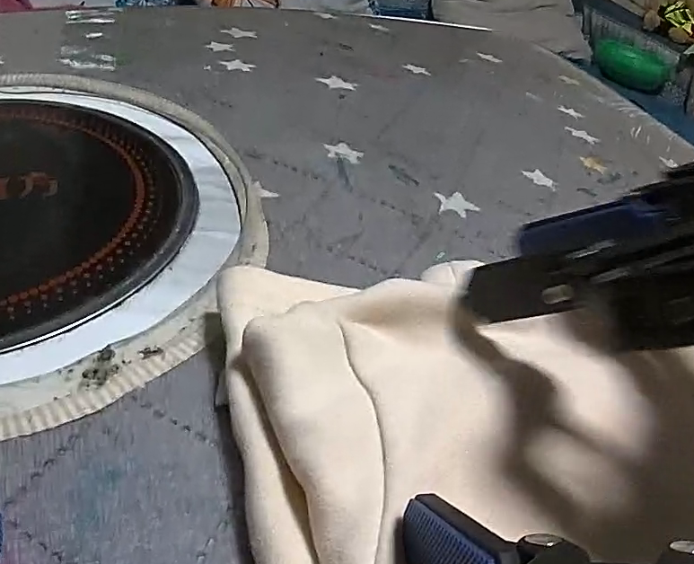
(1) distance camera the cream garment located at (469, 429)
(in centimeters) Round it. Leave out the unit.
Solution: 19
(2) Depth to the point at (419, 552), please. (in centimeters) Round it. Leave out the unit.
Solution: 14
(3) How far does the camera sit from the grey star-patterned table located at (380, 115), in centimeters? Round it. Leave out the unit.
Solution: 42
